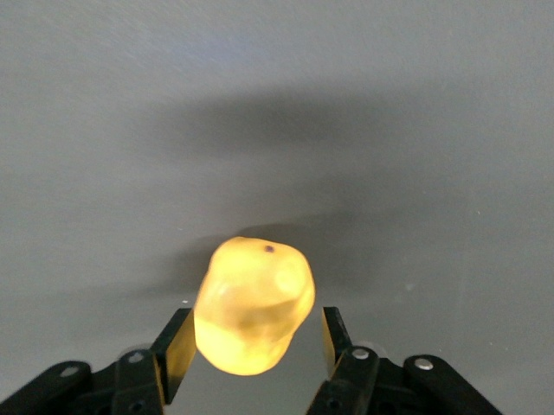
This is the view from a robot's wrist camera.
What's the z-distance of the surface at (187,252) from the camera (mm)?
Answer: 201 millimetres
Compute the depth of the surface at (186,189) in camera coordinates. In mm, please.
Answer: 185 millimetres
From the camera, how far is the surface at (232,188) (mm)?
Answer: 189 millimetres
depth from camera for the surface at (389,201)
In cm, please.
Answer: 20.7 centimetres
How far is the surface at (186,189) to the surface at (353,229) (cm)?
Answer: 10.4 centimetres
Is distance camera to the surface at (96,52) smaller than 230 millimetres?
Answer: yes
